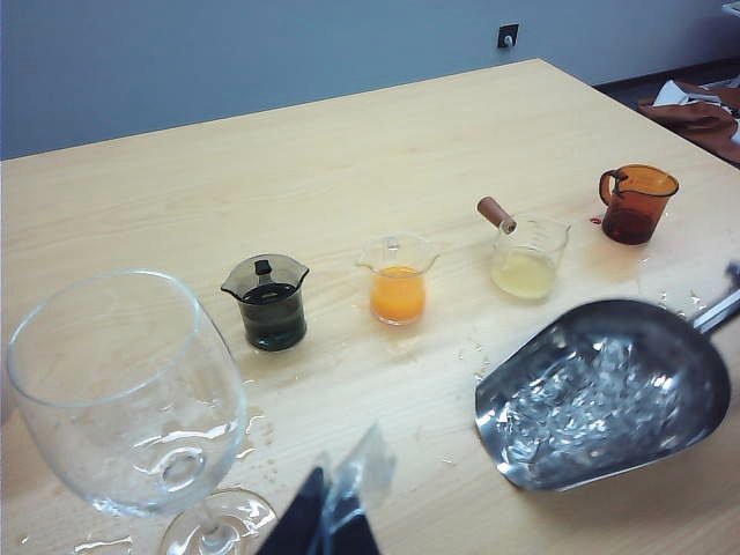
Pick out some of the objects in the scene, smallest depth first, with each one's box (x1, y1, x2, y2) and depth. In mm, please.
clear wine glass: [6, 271, 275, 555]; 209 mm
metal ice scoop: [475, 264, 740, 490]; 370 mm
black glass cup: [221, 254, 309, 352]; 413 mm
glass cup with orange liquid: [357, 234, 439, 325]; 447 mm
amber glass cup: [599, 164, 679, 245]; 504 mm
black power outlet: [497, 23, 519, 49]; 2134 mm
brown cloth: [637, 82, 740, 163]; 2381 mm

